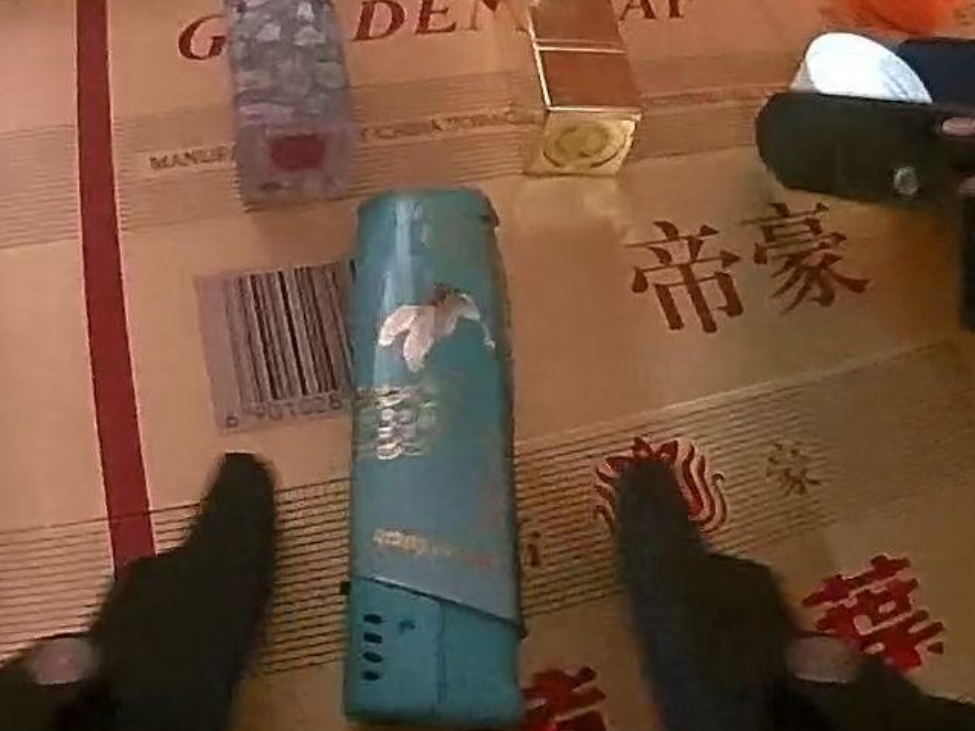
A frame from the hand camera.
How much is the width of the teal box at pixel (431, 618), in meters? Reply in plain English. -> The teal box at pixel (431, 618) is roughly 0.021 meters across.
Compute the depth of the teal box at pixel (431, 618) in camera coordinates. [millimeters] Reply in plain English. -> The teal box at pixel (431, 618) appears at a camera distance of 108 millimeters.
